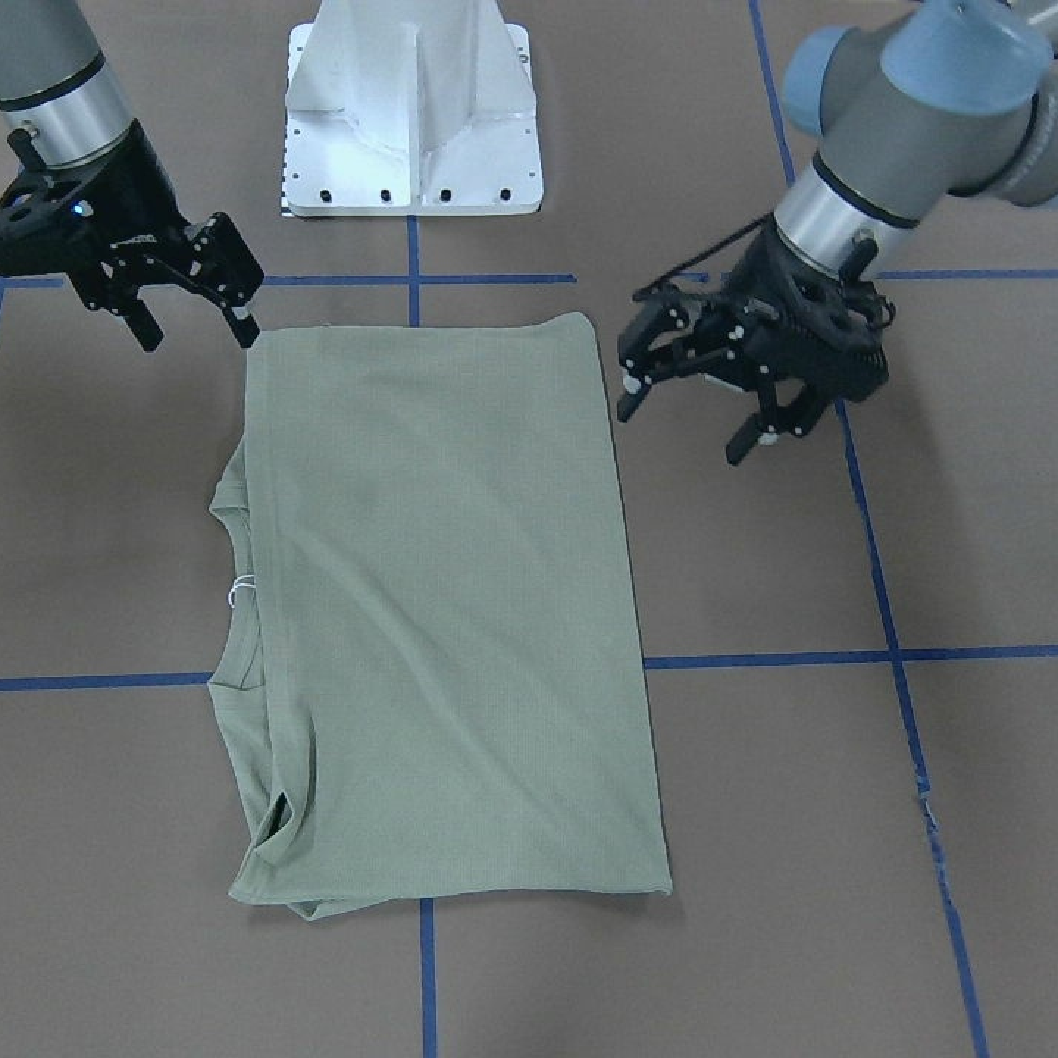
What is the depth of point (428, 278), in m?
1.004
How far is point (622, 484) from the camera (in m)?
0.911
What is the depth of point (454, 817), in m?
0.778
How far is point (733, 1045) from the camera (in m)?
0.728
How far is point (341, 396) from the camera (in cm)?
92.4
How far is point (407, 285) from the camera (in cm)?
99.5
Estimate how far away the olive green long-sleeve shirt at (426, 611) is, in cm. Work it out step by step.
Endpoints: (218, 627), (635, 595)
Physical span ≈ 35.0 cm
Apparent span = √((635 - 218)² + (627 - 595)²) = 418 px
Focal length ≈ 1010 px
Distance = focal length · physical span / apparent span = 1010 · 35.0 / 418 = 84.6 cm
